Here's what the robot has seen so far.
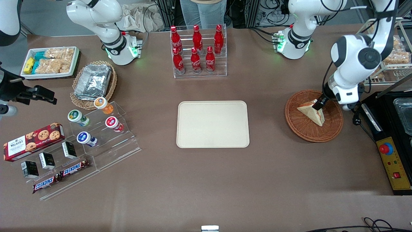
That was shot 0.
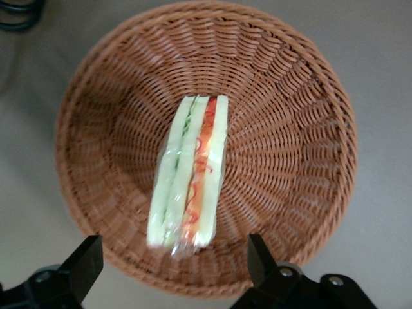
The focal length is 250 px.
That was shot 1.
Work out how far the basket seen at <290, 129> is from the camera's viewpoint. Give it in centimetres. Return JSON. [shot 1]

{"answer_cm": 27.3}

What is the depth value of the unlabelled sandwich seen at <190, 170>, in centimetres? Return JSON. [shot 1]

{"answer_cm": 20.9}

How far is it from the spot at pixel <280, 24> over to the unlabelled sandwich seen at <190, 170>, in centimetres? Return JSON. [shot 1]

{"answer_cm": 15.2}

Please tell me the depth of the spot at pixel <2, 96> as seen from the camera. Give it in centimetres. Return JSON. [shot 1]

{"answer_cm": 29.7}

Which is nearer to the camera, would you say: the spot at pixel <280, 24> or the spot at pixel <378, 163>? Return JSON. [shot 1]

{"answer": "spot at pixel <280, 24>"}

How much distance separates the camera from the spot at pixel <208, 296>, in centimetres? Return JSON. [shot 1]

{"answer_cm": 26.4}

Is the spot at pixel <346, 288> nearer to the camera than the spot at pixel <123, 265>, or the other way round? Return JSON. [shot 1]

{"answer": "spot at pixel <346, 288>"}

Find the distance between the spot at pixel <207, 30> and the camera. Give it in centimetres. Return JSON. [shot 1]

{"answer_cm": 23.7}

